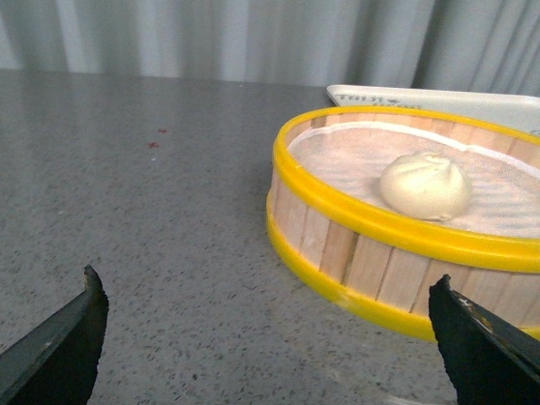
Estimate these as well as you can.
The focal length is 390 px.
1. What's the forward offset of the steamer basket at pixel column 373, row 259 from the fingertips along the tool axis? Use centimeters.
~8.9 cm
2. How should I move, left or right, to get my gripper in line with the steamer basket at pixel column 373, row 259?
right
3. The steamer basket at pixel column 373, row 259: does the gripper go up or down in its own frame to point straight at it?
down
